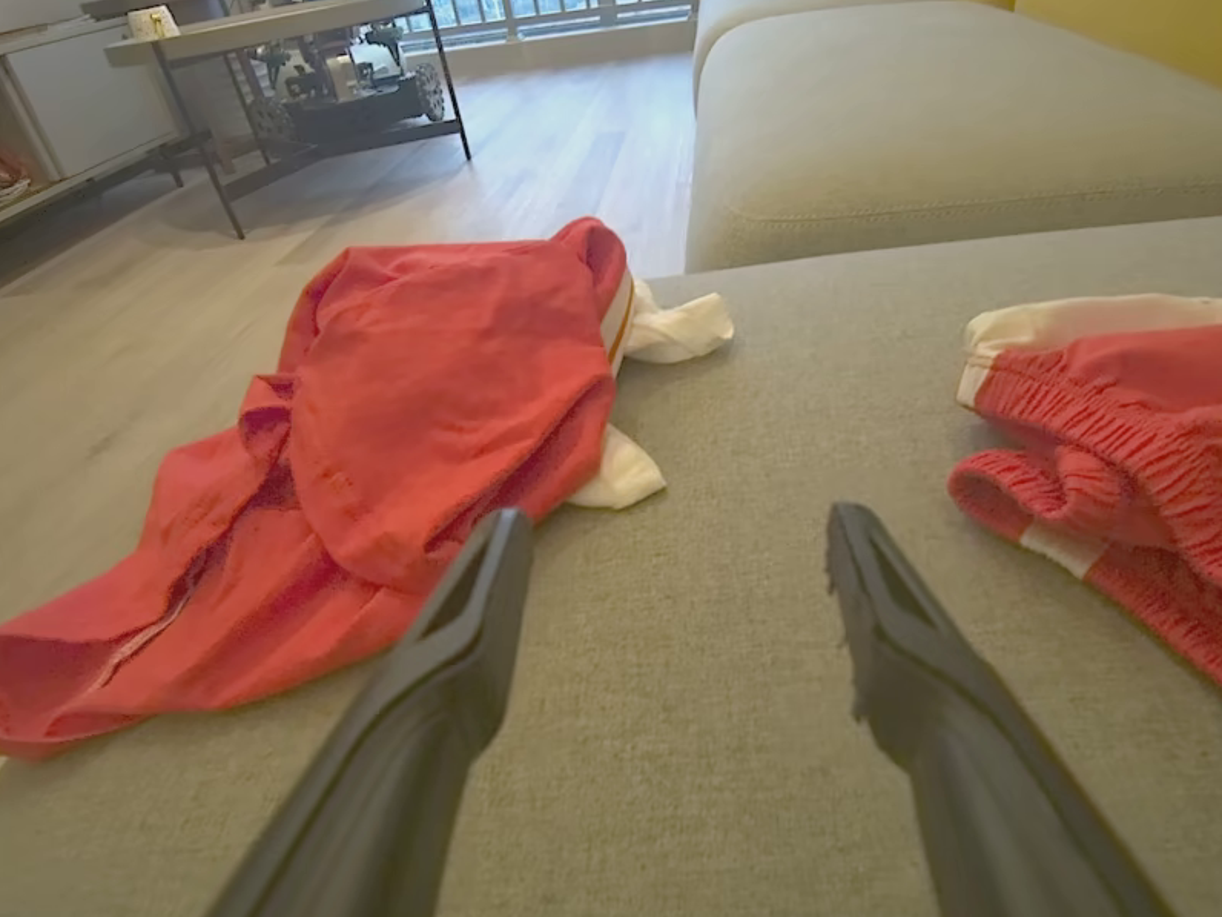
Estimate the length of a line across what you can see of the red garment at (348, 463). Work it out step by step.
Actual size ≈ 28.3 cm
Edge pixels: (4, 750), (618, 239)
Size in the image = √((618 - 4)² + (750 - 239)²) = 799 px
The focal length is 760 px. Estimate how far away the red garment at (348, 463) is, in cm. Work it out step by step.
Depth = focal length × actual size / size in the image = 760 × 28.3 / 799 = 26.9 cm
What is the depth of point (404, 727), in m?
0.068
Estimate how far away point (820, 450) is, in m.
0.281
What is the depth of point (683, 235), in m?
1.446
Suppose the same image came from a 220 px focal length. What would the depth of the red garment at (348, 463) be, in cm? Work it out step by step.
Depth = focal length × actual size / size in the image = 220 × 28.3 / 799 = 7.8 cm
